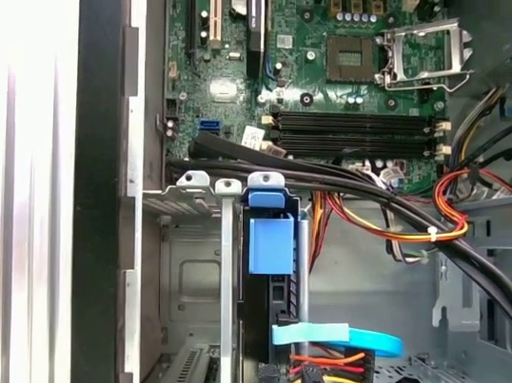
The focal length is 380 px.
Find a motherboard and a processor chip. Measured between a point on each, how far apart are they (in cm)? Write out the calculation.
Motherboard: at (257, 67), depth ≈ 28.0 cm
Processor chip: at (349, 56), depth ≈ 32.9 cm
Difference across the image ≈ 8.6 cm
Depth difference = 32.9 - 28.0 = 4.9 cm
Straight-line distance = √(difference across the image² + depth difference²) = √(8.6² + 4.9²) = 9.9 cm
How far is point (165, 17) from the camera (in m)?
0.319
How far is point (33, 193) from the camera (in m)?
0.325
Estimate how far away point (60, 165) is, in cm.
32.7
